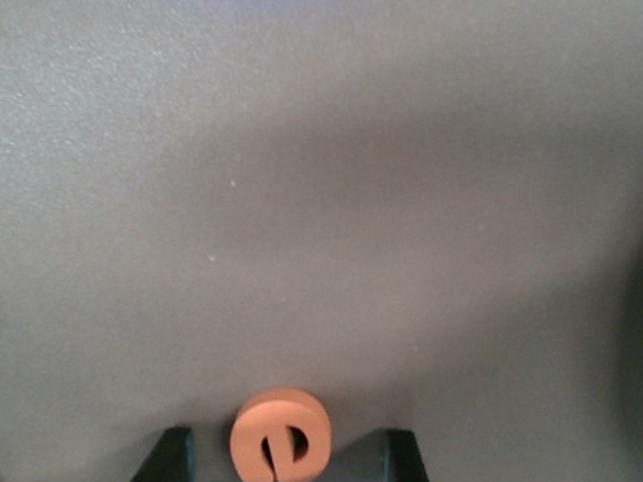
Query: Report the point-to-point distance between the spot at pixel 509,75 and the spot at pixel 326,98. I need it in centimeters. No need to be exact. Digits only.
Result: 4
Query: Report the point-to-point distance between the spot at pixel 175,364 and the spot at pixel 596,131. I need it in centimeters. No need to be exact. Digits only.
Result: 12
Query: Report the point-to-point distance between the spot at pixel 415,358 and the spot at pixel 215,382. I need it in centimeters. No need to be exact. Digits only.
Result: 5
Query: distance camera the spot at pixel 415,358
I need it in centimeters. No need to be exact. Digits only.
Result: 15
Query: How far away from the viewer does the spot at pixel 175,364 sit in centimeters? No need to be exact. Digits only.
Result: 15
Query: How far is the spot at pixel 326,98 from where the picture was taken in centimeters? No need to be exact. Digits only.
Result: 14
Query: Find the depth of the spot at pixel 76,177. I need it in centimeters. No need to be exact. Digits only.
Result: 14
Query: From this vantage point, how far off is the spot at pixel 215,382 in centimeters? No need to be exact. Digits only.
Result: 15
